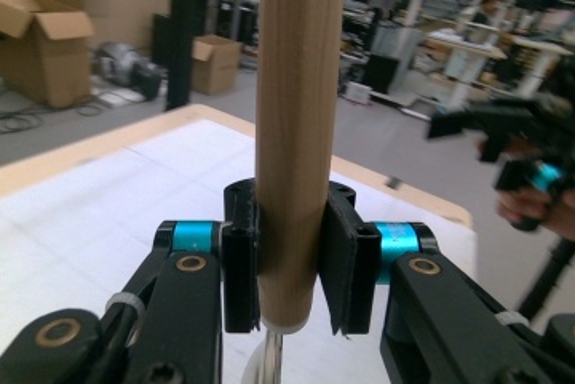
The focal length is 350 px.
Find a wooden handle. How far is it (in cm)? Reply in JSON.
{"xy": [301, 23], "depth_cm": 7.4}
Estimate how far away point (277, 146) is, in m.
0.086
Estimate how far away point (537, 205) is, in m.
0.294
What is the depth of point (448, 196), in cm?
196.3
